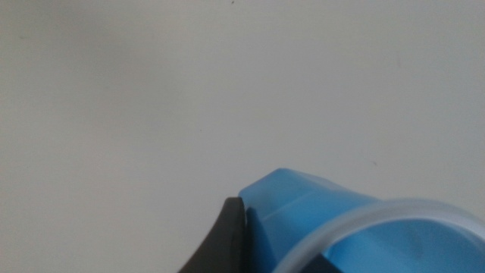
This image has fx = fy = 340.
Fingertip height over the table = 0.09 m
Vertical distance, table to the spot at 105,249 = 0.00 m
